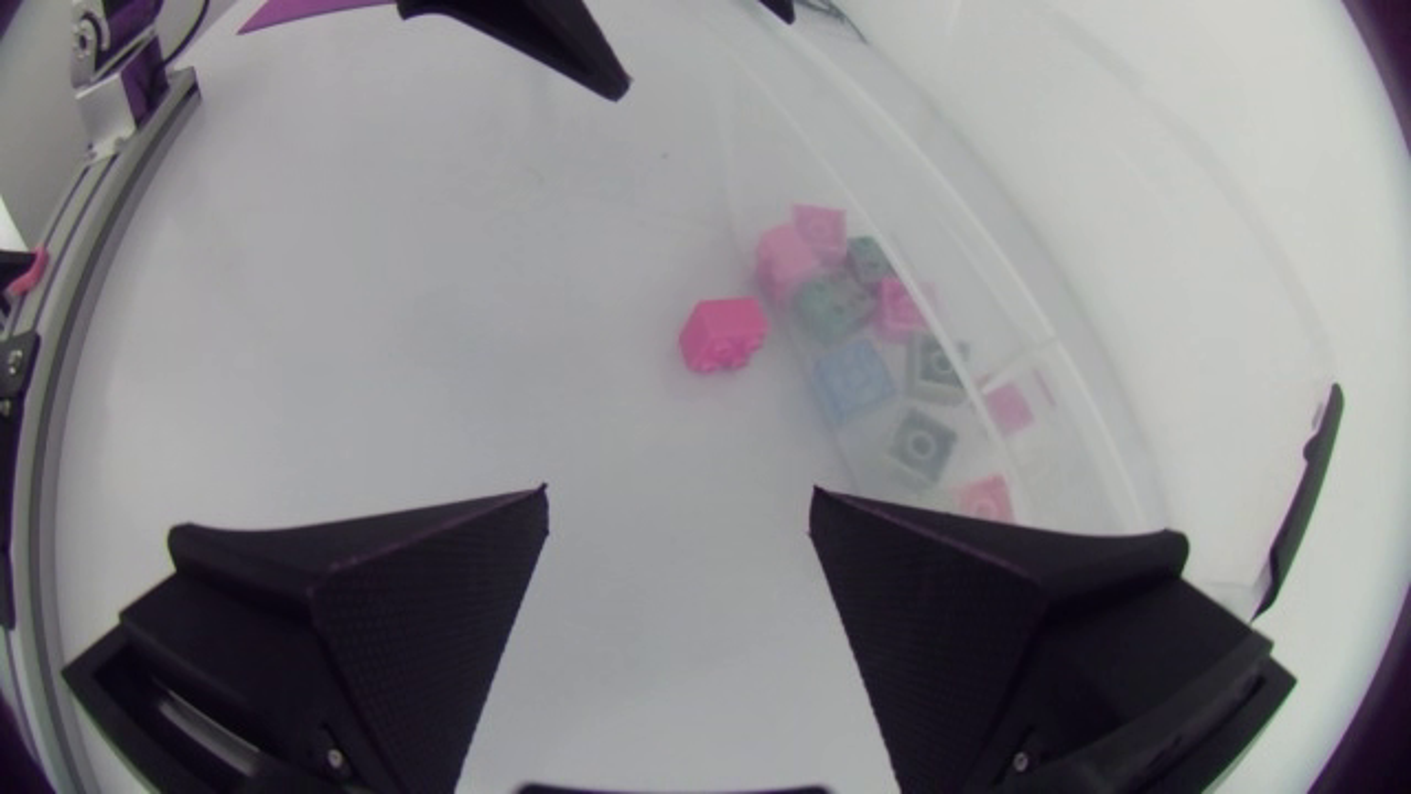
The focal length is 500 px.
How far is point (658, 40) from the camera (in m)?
0.427
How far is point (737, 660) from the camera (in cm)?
18.0
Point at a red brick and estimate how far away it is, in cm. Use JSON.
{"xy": [722, 338], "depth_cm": 22.0}
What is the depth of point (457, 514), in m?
0.074
